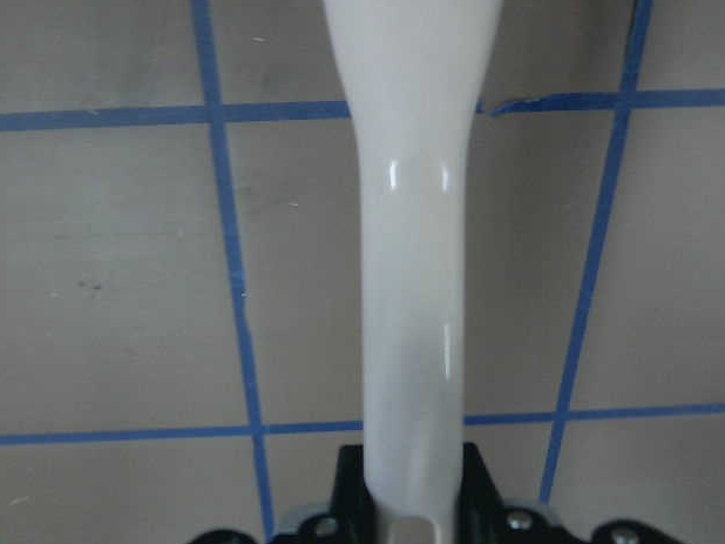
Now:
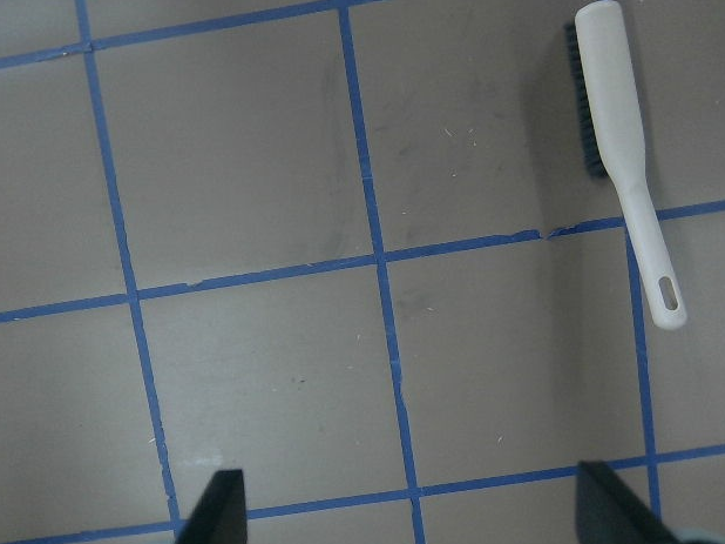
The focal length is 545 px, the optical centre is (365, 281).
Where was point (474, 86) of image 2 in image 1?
out of view
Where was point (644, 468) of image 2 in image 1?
[550, 424]
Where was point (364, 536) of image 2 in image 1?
[193, 470]
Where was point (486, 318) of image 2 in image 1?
hidden
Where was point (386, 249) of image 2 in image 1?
[226, 100]
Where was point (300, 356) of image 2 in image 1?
[91, 252]
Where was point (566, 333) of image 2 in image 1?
[489, 258]
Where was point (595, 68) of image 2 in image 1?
out of view
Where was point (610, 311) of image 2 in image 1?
[557, 236]
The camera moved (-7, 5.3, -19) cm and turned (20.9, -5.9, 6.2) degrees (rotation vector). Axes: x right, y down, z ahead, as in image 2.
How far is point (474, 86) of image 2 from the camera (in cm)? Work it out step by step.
Match in image 1: out of view, so can't triangulate
Depth by eye: about 50.2 cm
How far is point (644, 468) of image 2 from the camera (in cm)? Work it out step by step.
Match in image 1: (550, 424)
Lens distortion: small
Corrected for the turn = (550, 424) rotated by (-20.9, 5.9, -6.2) degrees = (688, 653)
Shift in y = 653 - 468 = 185 px
Pixels from centre = 653 - 281 = 372 px
Depth = (focal length * move down - pixels from centre * move ahead) / shift = (545 * 5.3 - 372 * (-19)) / 185 = (2888.5 - (-7068)) / 185 = 9956.5 / 185 = 53.8 cm
